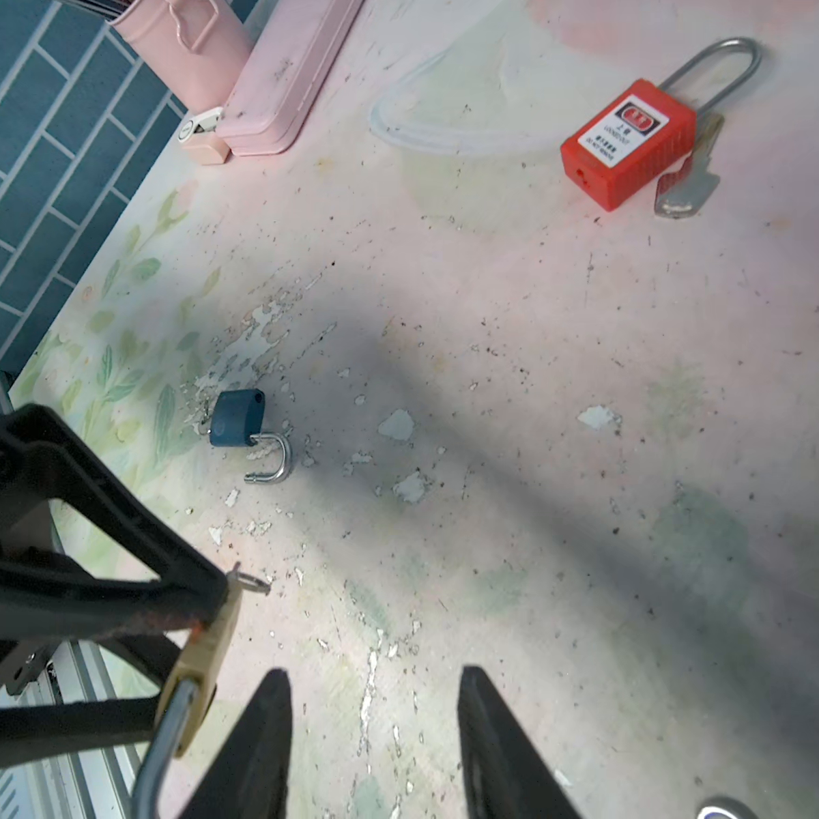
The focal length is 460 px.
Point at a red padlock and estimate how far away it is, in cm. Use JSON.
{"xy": [639, 134], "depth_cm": 21.8}
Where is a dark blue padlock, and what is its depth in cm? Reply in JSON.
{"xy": [239, 405], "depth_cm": 31.1}
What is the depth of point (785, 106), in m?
0.209
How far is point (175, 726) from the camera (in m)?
0.096
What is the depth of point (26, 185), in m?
0.531
